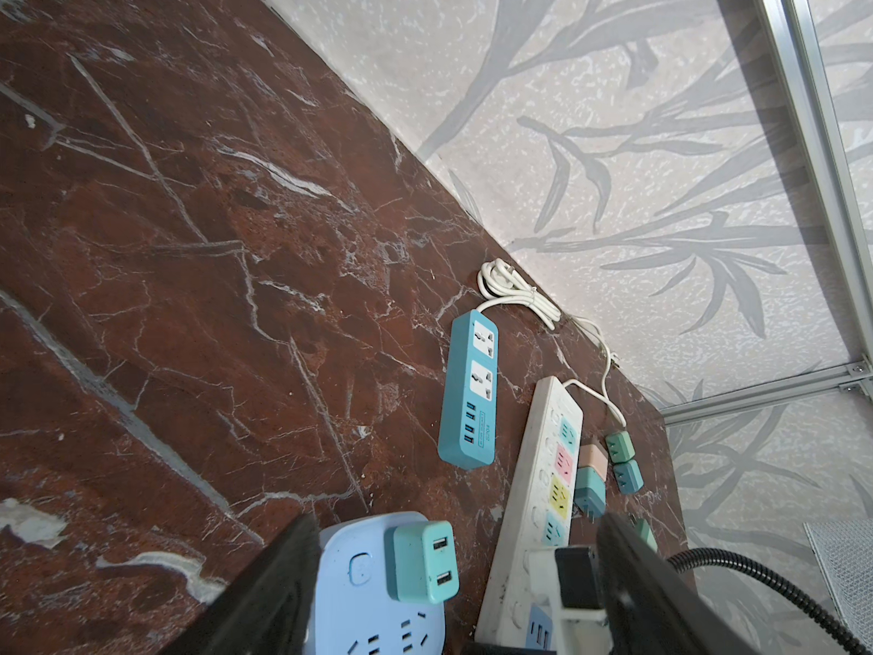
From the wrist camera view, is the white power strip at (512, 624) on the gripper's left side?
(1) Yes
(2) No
2
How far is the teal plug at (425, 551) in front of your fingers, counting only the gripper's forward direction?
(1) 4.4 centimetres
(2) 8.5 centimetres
2
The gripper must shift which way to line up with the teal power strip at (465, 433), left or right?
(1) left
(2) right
2
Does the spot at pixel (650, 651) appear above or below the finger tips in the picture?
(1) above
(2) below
2
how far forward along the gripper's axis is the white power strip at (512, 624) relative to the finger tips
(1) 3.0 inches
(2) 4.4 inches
2
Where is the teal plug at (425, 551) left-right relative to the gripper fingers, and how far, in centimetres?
1.9 centimetres left
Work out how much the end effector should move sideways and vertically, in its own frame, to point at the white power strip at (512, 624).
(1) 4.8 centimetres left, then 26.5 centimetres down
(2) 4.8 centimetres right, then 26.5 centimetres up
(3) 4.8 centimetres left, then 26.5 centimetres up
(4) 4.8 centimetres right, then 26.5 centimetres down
4
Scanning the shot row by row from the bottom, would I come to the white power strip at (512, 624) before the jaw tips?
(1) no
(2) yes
2
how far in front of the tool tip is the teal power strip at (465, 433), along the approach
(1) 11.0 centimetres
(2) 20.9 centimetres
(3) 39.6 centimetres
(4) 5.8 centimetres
2
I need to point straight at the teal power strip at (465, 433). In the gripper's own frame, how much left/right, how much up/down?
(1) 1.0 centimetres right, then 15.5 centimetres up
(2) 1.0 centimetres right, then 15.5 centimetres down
2
